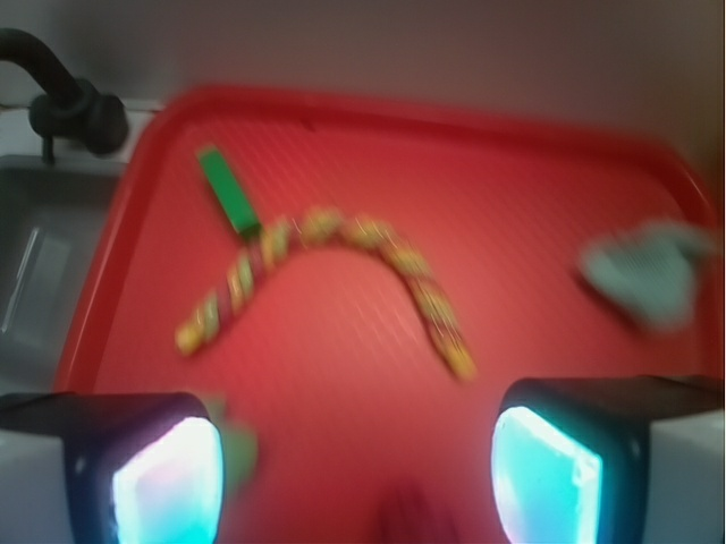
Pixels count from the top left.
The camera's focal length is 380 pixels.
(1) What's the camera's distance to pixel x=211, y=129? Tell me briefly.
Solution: Approximately 294 millimetres.
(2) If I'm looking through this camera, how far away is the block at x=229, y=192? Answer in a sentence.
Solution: It's 261 millimetres away.
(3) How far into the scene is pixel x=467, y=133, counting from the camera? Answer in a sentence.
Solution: It's about 284 millimetres away.
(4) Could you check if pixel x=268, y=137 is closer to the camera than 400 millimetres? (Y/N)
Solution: Y
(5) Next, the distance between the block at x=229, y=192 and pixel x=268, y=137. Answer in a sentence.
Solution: They're about 62 millimetres apart.
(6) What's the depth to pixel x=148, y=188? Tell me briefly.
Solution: Looks like 275 millimetres.
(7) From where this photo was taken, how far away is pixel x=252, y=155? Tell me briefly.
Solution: Estimated at 286 millimetres.
